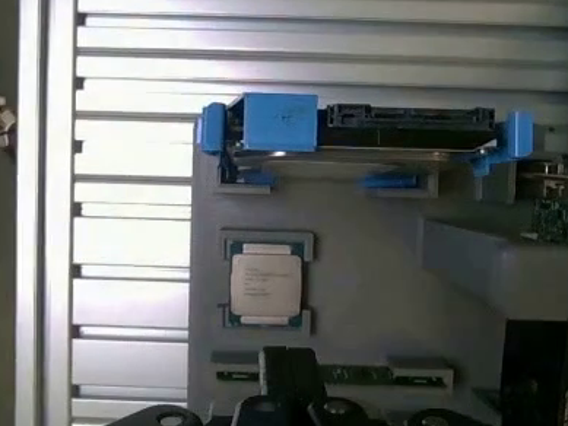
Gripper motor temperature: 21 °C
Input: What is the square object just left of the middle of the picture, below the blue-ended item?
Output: A computer processor (CPU)
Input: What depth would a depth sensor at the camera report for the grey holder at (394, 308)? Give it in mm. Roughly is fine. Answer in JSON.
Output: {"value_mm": 365}
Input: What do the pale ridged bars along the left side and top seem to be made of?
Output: They seem to be made of metal, probably aluminium.
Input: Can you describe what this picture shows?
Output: A gripper is seen above a grey fixture that holds computer parts, including a processor and a drive in a blue caddy, on a ridged metal surface.
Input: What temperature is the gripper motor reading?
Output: The gripper motor is reading 21 °C.
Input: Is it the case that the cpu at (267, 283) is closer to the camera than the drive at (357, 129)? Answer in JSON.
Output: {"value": false}
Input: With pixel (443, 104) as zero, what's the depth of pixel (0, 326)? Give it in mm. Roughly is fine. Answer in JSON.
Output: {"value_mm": 802}
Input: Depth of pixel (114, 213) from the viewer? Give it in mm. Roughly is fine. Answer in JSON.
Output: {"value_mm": 359}
